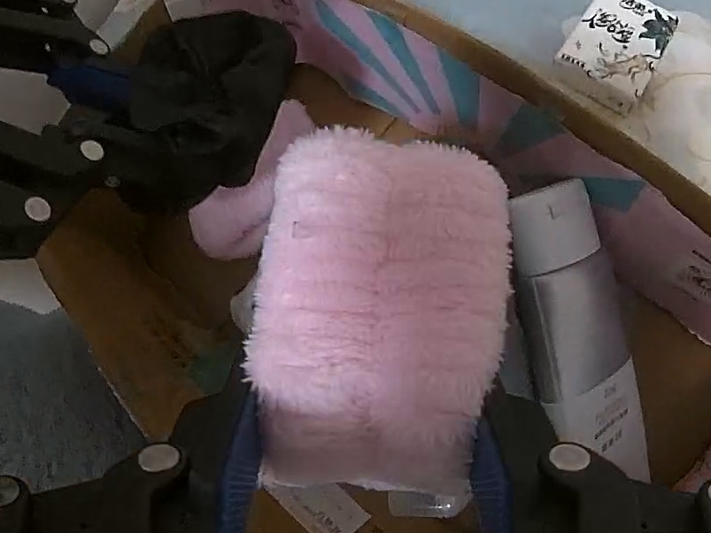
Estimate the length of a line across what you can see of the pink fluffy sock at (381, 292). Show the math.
Actual span ≈ 7.5 cm
Edge pixels: (354, 485), (403, 143)
Span in the image = √((403 - 354)² + (485 - 143)²) = 345 px
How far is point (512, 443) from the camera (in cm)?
8.2
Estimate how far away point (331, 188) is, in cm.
11.6
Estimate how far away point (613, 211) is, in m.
0.171
